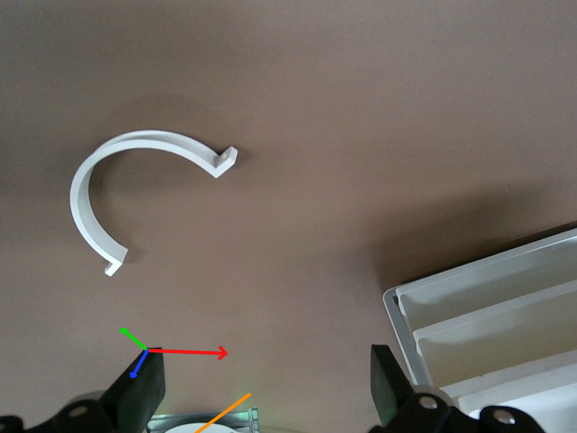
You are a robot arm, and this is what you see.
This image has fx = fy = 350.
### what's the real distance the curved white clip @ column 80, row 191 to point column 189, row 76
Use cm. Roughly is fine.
15 cm

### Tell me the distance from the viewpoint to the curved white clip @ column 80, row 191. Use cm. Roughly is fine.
33 cm

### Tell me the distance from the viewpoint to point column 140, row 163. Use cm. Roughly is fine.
33 cm

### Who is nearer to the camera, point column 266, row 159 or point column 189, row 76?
point column 189, row 76

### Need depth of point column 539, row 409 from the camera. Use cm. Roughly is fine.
33 cm

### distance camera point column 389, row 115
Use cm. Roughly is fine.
33 cm

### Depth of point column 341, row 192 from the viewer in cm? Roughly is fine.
37 cm

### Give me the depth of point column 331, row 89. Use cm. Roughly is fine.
31 cm

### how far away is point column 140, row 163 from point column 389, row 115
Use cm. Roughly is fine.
24 cm

